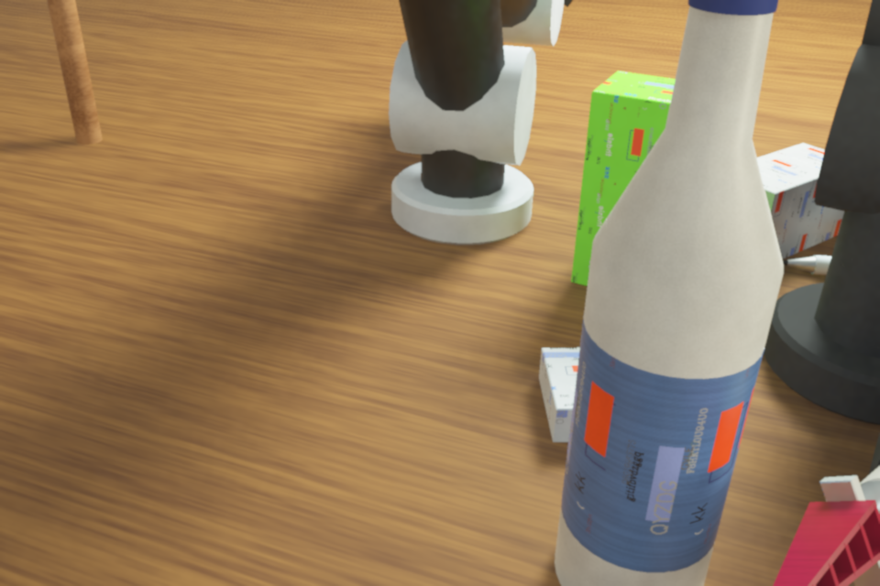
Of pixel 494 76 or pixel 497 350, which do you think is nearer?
pixel 497 350

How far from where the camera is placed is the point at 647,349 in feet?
1.080

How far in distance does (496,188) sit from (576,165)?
191 millimetres

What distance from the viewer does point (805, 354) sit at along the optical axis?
55.5 cm

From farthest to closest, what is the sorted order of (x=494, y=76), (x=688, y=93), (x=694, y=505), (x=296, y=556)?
1. (x=494, y=76)
2. (x=296, y=556)
3. (x=694, y=505)
4. (x=688, y=93)

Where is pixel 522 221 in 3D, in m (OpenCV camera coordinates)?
(0.075, -0.066, 0.771)

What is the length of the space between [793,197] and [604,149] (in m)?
0.190

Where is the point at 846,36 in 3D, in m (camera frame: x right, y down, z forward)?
(0.718, -0.454, 1.480)

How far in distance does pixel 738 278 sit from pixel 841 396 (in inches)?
11.17

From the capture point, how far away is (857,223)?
0.530 meters

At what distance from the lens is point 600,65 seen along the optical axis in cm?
128.7

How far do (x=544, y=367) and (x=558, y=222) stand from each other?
27.5 cm

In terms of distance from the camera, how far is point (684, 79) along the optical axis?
303 millimetres

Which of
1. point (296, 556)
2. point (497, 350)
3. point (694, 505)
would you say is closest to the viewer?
point (694, 505)

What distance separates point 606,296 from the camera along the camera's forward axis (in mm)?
336

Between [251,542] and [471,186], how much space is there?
0.403 meters

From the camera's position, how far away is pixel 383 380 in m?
0.577

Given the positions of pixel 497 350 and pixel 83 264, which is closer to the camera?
pixel 497 350

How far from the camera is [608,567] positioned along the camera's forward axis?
392 mm

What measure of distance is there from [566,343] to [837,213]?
326 millimetres

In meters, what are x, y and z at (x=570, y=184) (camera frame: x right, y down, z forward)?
(0.137, -0.114, 0.881)

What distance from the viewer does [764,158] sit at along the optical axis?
0.753m

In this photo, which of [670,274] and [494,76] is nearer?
[670,274]
